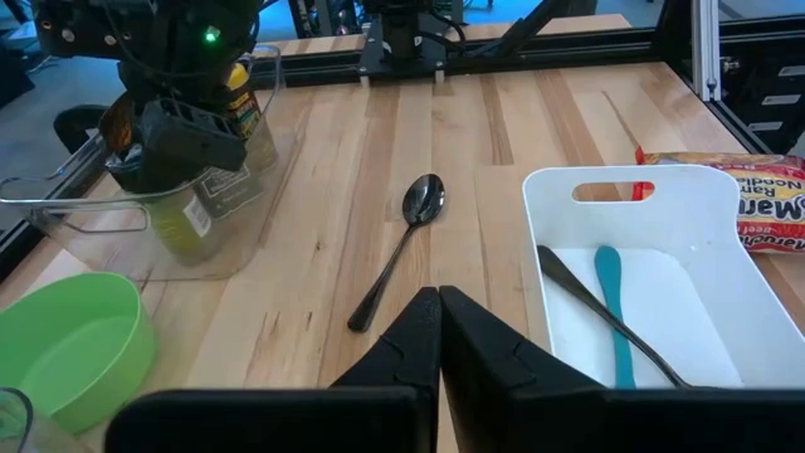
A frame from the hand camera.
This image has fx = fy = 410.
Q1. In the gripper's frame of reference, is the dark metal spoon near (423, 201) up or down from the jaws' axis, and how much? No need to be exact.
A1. 0.05 m down

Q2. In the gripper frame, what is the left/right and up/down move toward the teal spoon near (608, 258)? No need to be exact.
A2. 0.15 m to the right / 0.08 m down

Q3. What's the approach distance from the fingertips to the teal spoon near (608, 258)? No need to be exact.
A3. 0.20 m

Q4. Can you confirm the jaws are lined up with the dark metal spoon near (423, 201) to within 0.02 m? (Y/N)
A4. N

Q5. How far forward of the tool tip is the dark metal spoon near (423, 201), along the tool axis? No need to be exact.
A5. 0.27 m

